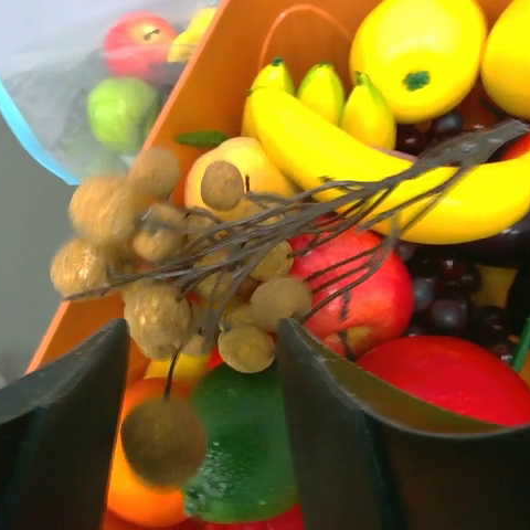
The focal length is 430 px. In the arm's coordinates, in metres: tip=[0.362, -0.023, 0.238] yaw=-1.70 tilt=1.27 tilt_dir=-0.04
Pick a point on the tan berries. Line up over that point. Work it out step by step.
Tan berries: at (157, 315)
Going straight down, the gripper lands at: (216, 338)
Error right in the picture ≈ -0.017 m
Error up in the picture ≈ 0.006 m
Picture right, in the arm's axes = (cos(yaw), sin(yaw)) = (cos(-1.70), sin(-1.70)) = (-0.129, -0.992)
Picture up, in the arm's axes = (-sin(yaw), cos(yaw)) = (0.992, -0.129)
Move = error right · picture right + error up · picture up = -0.017 · (-0.129, -0.992) + 0.006 · (0.992, -0.129) = (0.008, 0.016) m
Goal = tip + move = (0.362, -0.023) + (0.008, 0.016) = (0.370, -0.007) m
Distance to move = √(0.008² + 0.016²) = 0.018 m
Lined up before moving (within 0.02 m)? 0.018 < 0.02, so yes
